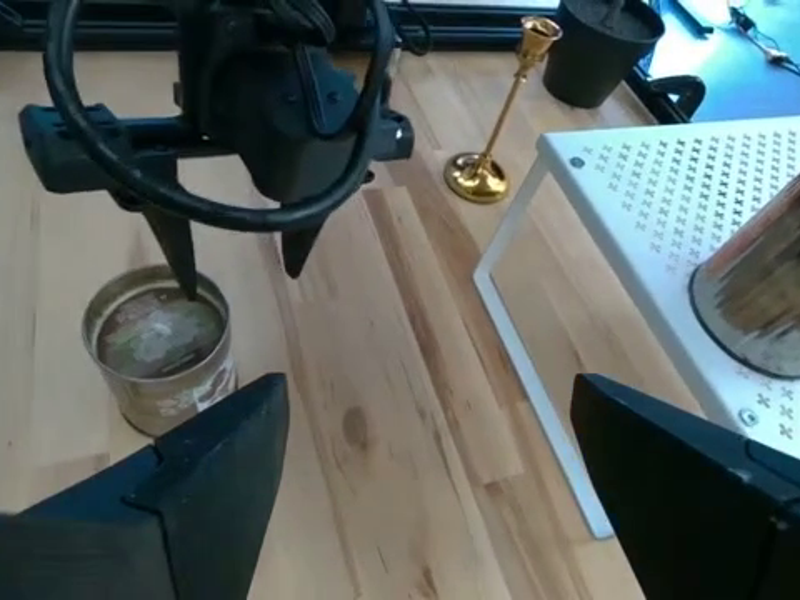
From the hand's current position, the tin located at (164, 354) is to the left.
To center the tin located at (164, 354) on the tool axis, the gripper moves 0.139 metres left and 0.080 metres down.
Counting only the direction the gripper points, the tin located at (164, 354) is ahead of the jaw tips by 0.179 metres.
